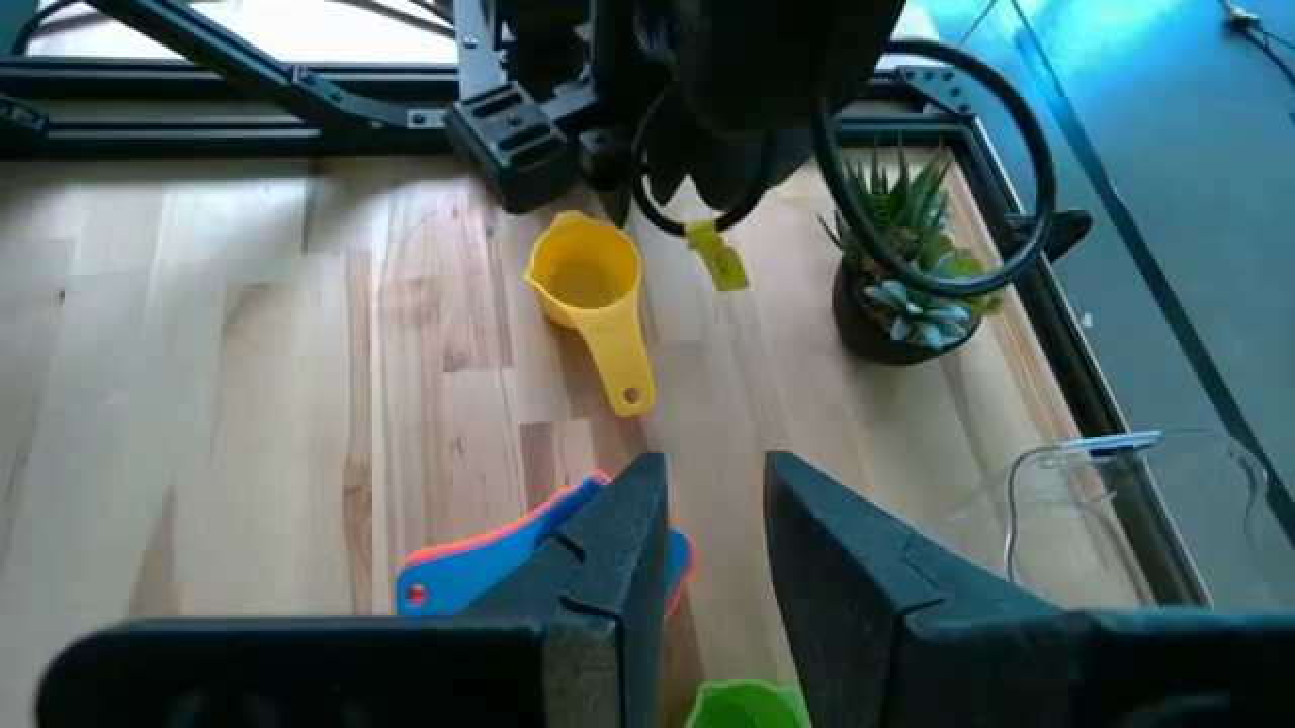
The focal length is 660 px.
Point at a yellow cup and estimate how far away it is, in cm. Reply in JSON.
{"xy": [587, 265], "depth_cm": 46.3}
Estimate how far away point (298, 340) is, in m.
0.41
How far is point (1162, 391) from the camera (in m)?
1.67
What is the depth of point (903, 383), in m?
0.48
